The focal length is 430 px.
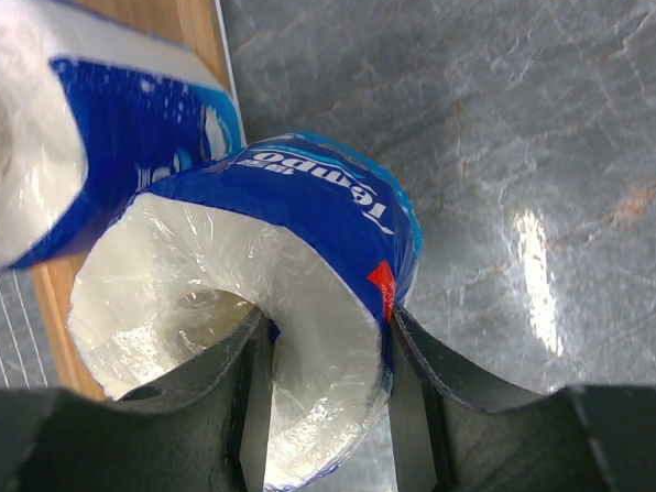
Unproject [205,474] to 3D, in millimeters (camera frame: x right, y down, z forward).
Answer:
(-18, 34, 63)

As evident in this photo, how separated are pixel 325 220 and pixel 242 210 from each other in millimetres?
23

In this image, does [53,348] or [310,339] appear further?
[53,348]

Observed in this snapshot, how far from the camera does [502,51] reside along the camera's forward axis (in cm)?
21.2

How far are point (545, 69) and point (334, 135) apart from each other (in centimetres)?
11.3

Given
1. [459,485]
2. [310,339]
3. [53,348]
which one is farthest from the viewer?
[53,348]

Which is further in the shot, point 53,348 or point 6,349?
point 6,349

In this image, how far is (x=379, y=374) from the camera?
0.122 meters

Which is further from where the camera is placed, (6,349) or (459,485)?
(6,349)

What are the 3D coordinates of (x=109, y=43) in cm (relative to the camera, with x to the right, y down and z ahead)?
(-8.6, -7.9, 16.9)

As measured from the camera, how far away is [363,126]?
240mm

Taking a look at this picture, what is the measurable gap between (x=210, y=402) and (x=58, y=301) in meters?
0.307

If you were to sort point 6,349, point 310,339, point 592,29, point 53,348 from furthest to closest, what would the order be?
1. point 6,349
2. point 53,348
3. point 592,29
4. point 310,339

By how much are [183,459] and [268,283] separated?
0.221 ft

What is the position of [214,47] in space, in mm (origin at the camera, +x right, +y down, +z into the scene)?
(-65, -113, 246)

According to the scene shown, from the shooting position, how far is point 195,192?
0.120 meters

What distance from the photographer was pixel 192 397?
0.232ft

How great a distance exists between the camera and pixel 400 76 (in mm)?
229

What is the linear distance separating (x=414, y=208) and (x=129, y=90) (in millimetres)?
151

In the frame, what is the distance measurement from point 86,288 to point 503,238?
19.6 centimetres

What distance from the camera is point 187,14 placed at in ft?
0.806

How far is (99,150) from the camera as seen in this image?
0.155 meters

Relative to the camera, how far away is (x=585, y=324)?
0.739 ft
